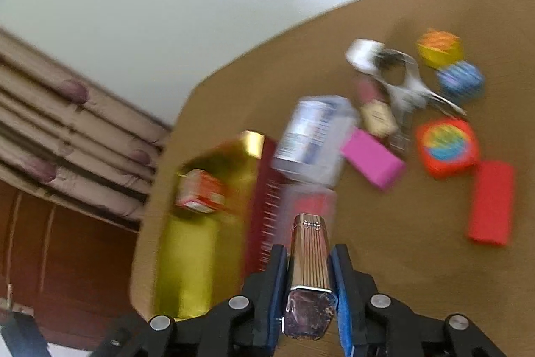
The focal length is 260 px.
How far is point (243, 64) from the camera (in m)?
0.493
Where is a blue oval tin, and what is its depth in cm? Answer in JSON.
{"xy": [461, 80], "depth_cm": 18.0}
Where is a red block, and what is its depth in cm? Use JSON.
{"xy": [491, 207], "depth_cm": 14.7}
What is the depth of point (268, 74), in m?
0.410
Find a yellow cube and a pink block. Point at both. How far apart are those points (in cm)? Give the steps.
Yellow cube: pixel (440, 46), depth ≈ 19.6 cm
Pink block: pixel (372, 161), depth ≈ 21.7 cm
Offset in the image plane ≈ 12.7 cm
Depth offset = 21.7 − 19.6 = 2.1 cm
Distance = √(offset in the image plane² + depth offset²) = √(12.7² + 2.1²) = 12.9 cm
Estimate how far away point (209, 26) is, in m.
0.466
